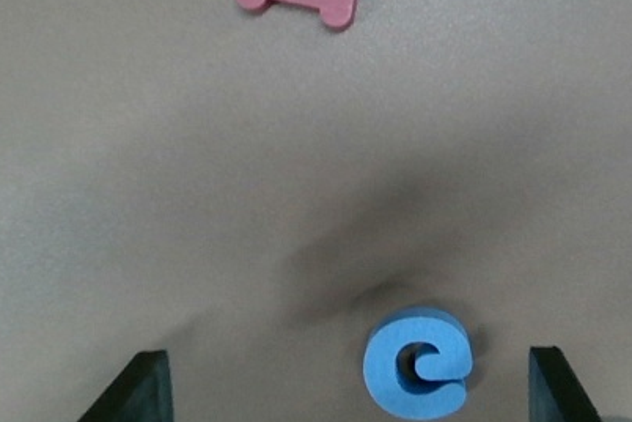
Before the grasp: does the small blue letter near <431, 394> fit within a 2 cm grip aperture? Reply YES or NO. NO
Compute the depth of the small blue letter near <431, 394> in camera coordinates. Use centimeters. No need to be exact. 17 cm
